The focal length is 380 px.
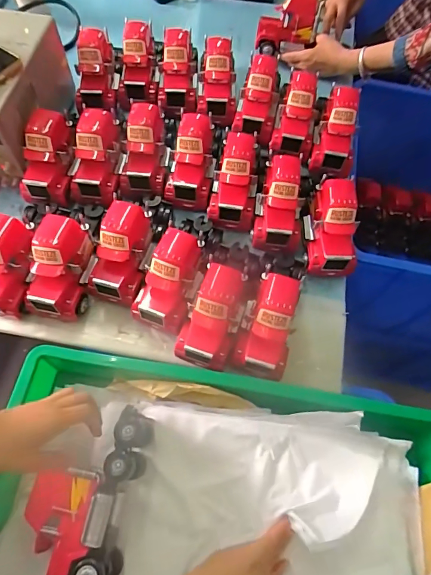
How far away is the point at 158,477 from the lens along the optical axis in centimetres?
49.8

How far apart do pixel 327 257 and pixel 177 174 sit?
0.938 feet

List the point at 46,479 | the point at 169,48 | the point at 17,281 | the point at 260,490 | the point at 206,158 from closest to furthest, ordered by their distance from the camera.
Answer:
1. the point at 46,479
2. the point at 260,490
3. the point at 17,281
4. the point at 206,158
5. the point at 169,48

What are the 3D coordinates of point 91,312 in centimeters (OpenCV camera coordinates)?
(-19.0, 3.9, 58.7)

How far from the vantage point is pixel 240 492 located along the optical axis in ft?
1.610

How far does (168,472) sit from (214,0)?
1.069 m

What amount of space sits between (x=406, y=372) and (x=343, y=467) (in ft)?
2.615

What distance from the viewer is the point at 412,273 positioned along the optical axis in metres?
0.698

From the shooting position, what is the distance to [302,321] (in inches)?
23.40

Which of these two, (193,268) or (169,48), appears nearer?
(193,268)

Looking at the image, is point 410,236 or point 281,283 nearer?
point 281,283

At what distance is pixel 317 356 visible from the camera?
57.1 cm

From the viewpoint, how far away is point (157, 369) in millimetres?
509

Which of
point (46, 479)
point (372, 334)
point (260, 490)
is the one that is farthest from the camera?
point (372, 334)

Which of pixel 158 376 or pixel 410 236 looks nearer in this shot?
pixel 158 376

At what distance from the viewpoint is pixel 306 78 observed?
67.6cm

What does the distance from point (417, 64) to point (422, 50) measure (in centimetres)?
2.5

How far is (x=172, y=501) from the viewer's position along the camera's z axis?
1.607 feet

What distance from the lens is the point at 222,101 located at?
28.73 inches

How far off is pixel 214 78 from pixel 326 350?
0.533 meters

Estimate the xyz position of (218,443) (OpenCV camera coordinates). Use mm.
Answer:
(4, 205, 508)

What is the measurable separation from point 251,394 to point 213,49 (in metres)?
0.632

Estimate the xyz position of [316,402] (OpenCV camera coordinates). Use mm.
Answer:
(131, 149, 498)
